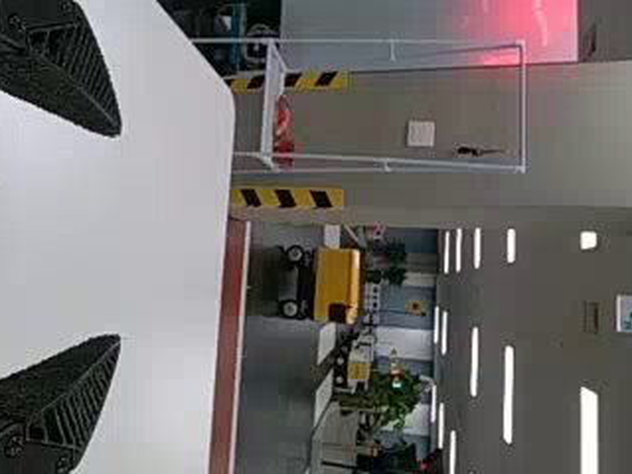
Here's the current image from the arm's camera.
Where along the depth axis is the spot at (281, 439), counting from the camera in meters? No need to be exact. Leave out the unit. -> 4.4
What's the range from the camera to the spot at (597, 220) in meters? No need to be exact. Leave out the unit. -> 2.2
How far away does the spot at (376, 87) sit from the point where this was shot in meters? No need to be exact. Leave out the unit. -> 2.2
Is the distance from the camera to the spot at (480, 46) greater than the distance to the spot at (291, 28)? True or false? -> False
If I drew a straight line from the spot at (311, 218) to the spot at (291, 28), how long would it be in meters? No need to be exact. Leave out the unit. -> 1.1
